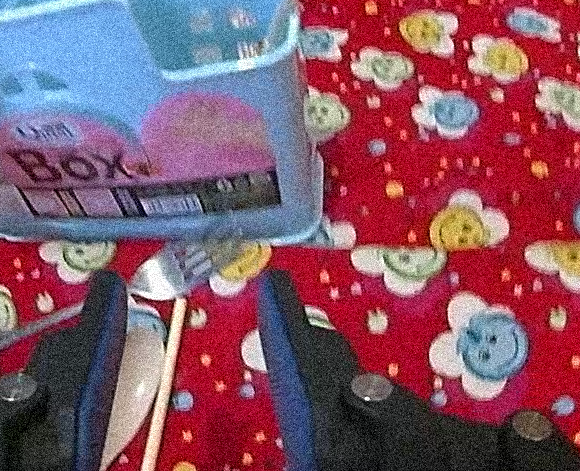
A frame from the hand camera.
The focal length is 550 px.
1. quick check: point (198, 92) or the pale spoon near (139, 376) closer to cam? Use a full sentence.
Comparing point (198, 92) with the pale spoon near (139, 376), the nearer to the camera is point (198, 92).
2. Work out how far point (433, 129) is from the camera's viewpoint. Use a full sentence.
Point (433, 129) appears at a camera distance of 0.287 m.
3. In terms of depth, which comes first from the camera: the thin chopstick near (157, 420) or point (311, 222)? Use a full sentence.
Of the thin chopstick near (157, 420) and point (311, 222), the camera is closer to the thin chopstick near (157, 420).
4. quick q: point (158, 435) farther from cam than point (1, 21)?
yes
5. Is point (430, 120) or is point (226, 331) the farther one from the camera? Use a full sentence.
Comparing how far point (430, 120) and point (226, 331) are from the camera, the farther is point (430, 120).
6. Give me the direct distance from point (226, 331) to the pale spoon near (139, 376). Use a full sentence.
The distance from point (226, 331) to the pale spoon near (139, 376) is 0.040 m.
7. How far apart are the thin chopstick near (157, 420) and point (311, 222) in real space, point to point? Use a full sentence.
As the crow flies, the thin chopstick near (157, 420) to point (311, 222) is 0.113 m.
